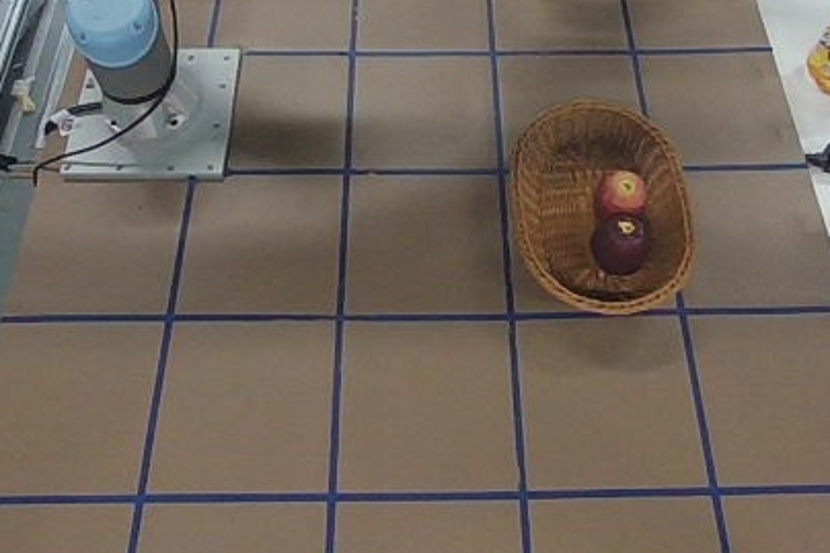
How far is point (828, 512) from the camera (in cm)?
93.0
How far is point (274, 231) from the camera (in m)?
1.131
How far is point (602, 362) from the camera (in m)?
1.028
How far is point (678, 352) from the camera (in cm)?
103.3
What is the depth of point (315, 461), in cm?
96.6
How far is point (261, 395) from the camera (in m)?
1.008
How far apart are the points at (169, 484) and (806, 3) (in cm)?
138.2
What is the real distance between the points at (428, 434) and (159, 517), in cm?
34.6
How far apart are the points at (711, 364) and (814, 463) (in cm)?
16.6
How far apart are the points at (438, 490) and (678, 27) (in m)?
0.876
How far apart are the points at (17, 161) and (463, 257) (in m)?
1.612
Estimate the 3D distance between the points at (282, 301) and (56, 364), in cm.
31.2
